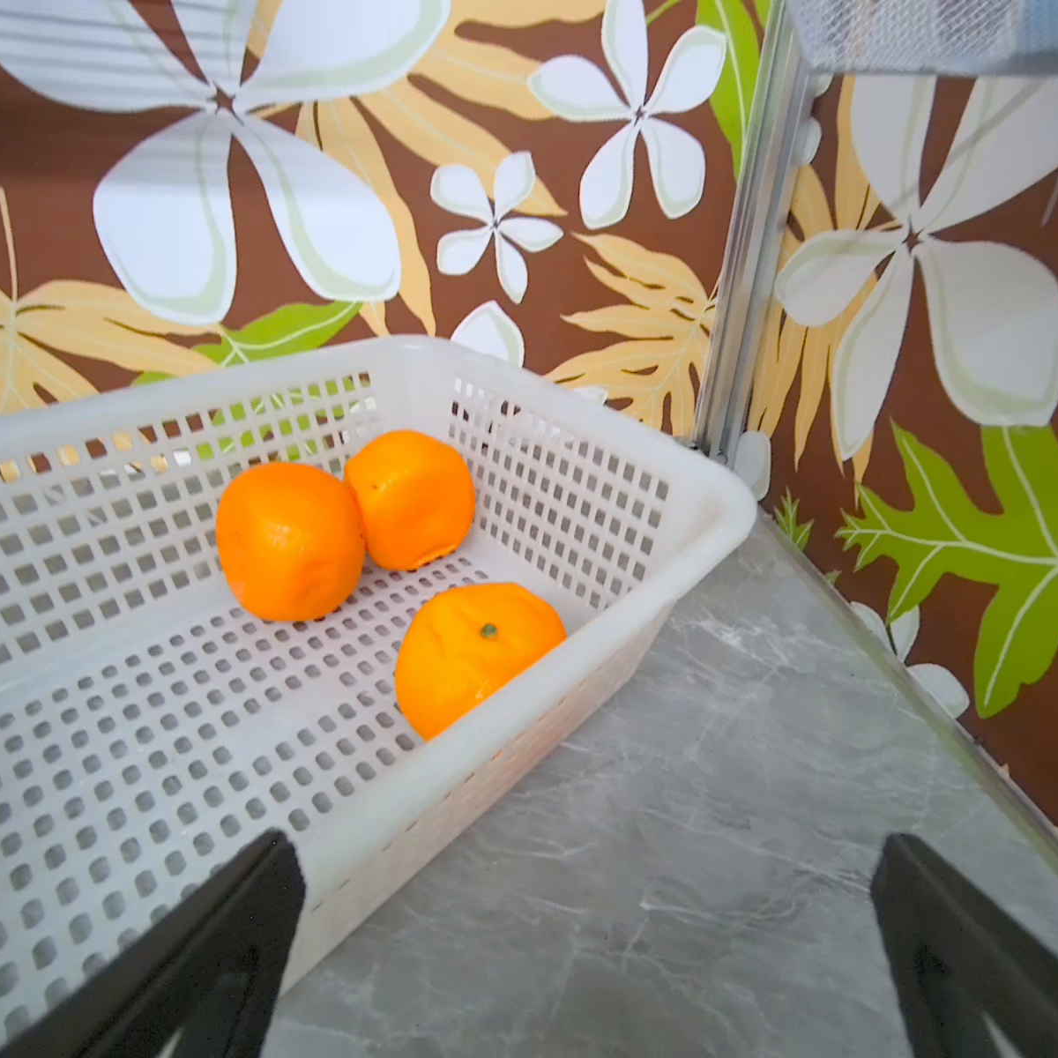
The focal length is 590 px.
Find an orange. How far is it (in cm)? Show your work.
Location: (485, 629)
Edge pixels: (396, 696), (532, 593)
Span in the image = sqrt((532 - 396)**2 + (696 - 593)**2) = 171 px
Actual span ~ 6.9 cm
Distance = focal length * actual span / span in the image = 590 * 6.9 / 171 = 23.8 cm
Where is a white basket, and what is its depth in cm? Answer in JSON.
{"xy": [33, 725], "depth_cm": 25.2}
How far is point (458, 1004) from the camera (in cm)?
19.3
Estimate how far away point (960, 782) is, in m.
0.273
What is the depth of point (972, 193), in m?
0.318
